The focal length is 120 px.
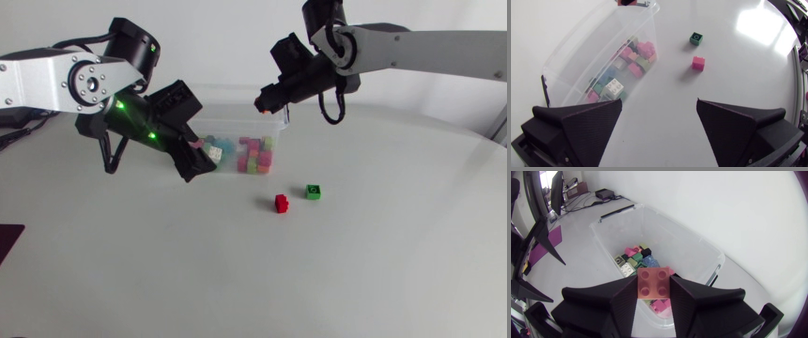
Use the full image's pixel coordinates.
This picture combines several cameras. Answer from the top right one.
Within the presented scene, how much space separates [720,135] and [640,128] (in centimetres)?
23.9

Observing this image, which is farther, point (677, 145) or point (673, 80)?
point (673, 80)

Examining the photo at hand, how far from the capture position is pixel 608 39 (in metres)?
0.33

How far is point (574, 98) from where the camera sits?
0.14m

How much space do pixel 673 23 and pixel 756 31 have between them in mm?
338

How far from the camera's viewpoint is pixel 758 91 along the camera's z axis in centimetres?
24.4

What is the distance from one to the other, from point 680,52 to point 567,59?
323 mm

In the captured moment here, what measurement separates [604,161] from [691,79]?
330mm

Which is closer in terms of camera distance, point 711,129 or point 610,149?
point 711,129

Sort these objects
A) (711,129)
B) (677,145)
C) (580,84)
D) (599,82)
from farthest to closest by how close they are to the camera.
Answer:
(677,145), (599,82), (580,84), (711,129)

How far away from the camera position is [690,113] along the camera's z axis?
270 mm

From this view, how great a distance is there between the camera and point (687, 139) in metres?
0.25

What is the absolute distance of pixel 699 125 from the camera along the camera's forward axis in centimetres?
25.4

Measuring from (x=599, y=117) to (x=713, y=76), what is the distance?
0.29m

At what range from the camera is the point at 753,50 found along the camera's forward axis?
0.955 feet

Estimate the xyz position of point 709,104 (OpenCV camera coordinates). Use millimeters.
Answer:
(37, 16, 84)

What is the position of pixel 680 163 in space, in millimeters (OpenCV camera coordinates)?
(47, 183, 228)

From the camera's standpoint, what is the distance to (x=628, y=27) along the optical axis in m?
0.17

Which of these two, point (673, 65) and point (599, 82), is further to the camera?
point (673, 65)

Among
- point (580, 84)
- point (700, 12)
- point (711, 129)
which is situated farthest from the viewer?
point (700, 12)

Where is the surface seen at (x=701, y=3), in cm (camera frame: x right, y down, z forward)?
(18.9, -35.4, 42.7)

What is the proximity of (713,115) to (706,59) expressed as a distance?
0.27m

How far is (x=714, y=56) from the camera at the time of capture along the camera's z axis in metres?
0.31
